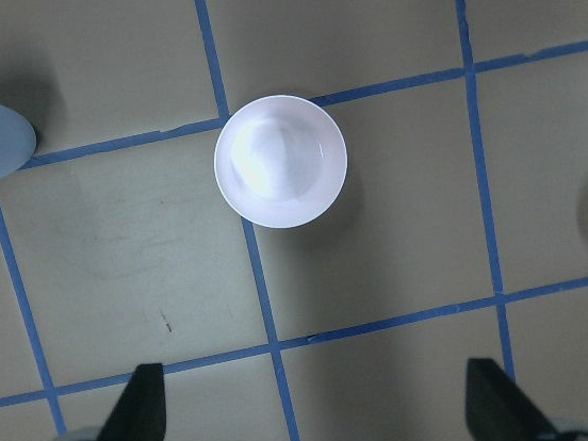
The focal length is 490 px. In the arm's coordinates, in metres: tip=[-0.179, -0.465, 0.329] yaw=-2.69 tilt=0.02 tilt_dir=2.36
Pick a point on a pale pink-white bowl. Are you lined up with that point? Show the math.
Pale pink-white bowl: pixel (280, 160)
Spot straight below the gripper: (286, 212)
Gap right in the image ≈ -0.005 m
Gap up in the image ≈ 0.049 m
Image right, in the arm's axes = (cos(yaw), sin(yaw)) = (cos(-2.69), sin(-2.69)) = (-0.900, -0.436)
Image up, in the arm's axes = (-sin(yaw), cos(yaw)) = (0.436, -0.900)
Move = gap right · image right + gap up · image up = -0.005 · (-0.900, -0.436) + 0.049 · (0.436, -0.900) = (0.026, -0.042) m
Target = tip + move = (-0.179, -0.465) + (0.026, -0.042) = (-0.153, -0.507) m
Length of the move = √(0.026² + (-0.042)²) = 0.049 m
Lined up (within 0.02 m)? 0.049 ≥ 0.02, so no
